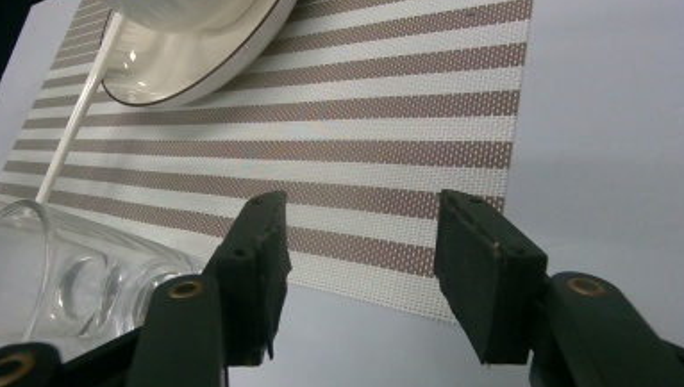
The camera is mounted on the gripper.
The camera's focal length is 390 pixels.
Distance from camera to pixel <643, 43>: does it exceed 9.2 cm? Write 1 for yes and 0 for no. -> 1
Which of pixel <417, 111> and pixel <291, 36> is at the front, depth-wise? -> pixel <417, 111>
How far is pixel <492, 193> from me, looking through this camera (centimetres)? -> 14.9 cm
